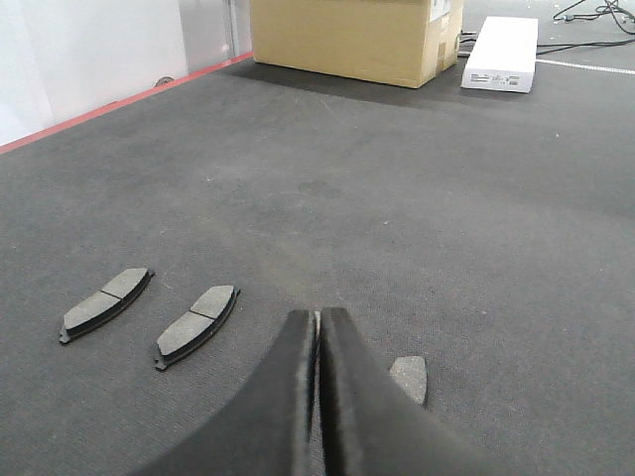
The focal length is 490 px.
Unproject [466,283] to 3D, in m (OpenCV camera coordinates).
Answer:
(0.160, 0.066, 0.523)

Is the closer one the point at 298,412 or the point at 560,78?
the point at 298,412

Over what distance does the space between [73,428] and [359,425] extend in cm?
39.5

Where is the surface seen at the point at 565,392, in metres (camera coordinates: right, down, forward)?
(0.204, 0.140, 0.405)

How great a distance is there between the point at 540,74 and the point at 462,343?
913mm

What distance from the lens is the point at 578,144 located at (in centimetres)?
82.0

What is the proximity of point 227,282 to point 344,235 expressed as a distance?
15.6cm

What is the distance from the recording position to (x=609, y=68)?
1.178 m

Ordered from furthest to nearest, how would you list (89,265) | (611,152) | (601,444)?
(611,152), (89,265), (601,444)

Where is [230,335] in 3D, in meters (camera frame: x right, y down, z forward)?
(-0.080, 0.108, 0.465)

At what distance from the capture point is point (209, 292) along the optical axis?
1.642ft

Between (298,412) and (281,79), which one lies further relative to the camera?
(281,79)

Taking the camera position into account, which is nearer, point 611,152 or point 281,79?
point 611,152

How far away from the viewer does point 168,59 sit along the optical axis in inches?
45.94

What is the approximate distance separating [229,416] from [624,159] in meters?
0.864

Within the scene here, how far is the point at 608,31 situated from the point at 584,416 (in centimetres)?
150.3

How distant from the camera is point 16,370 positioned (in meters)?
0.437

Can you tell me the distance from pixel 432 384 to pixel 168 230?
36.9 cm

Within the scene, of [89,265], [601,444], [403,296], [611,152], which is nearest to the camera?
[601,444]

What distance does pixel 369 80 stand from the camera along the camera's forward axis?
1.117 meters

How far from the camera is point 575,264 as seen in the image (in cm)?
54.8

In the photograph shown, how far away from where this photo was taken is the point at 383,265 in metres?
0.549

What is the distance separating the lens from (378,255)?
22.24 inches
